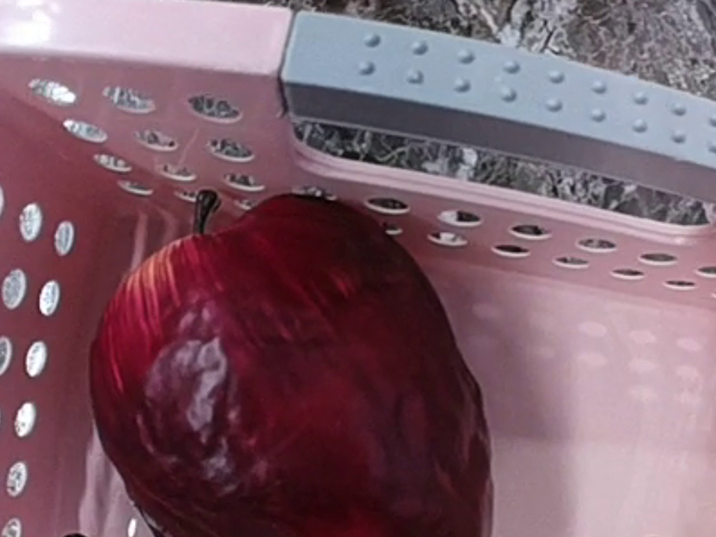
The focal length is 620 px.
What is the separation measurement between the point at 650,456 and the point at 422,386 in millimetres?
92

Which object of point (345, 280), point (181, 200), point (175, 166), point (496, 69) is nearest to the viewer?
point (496, 69)

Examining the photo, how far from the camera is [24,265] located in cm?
11.9

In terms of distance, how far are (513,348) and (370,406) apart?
7.4cm

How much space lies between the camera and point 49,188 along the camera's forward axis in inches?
4.77

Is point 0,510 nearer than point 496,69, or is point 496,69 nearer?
point 496,69

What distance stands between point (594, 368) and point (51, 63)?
14.1cm

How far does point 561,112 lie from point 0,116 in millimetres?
94

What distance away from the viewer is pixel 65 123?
0.104 meters

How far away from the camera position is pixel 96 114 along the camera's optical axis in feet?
0.321

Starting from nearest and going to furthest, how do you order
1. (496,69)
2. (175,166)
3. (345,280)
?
(496,69) < (345,280) < (175,166)

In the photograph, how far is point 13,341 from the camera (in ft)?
0.386

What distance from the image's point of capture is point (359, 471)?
86 millimetres

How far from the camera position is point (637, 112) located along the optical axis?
7.7cm

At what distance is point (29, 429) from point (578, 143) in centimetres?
13.0

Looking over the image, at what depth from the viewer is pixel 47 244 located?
0.414ft

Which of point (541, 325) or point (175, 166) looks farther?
point (541, 325)

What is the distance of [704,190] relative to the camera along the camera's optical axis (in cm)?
8.3

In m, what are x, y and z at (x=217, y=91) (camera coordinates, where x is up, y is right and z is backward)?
(0.025, -0.020, -0.084)

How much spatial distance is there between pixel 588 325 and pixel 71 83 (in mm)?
132

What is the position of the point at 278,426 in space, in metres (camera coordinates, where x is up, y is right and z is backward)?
(-0.022, -0.011, -0.085)

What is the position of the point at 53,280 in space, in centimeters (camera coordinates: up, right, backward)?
(-0.3, -7.0, -13.0)
